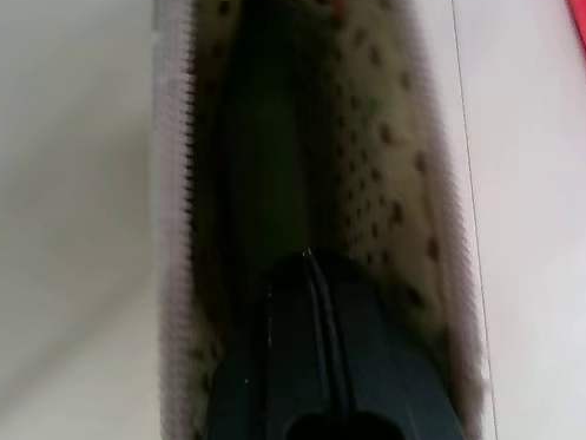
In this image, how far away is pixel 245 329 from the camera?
65 mm

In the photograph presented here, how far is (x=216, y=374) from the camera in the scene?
60mm

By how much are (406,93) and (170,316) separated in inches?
1.90

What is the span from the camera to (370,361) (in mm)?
62

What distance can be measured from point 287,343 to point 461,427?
0.083ft

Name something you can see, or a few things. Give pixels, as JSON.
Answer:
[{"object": "slim dark greenish stick", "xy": [269, 123]}]

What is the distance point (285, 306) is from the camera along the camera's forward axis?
6.9 centimetres

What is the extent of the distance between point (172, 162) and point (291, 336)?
0.029 m

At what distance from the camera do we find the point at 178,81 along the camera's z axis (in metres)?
0.063

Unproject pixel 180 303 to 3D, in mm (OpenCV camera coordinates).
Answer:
(-15, 12, 64)

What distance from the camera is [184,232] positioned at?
65 mm

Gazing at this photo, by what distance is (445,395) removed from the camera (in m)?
0.062

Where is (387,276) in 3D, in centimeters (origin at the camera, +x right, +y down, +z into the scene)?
(1.6, 1.0, 7.9)

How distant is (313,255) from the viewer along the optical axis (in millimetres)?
81
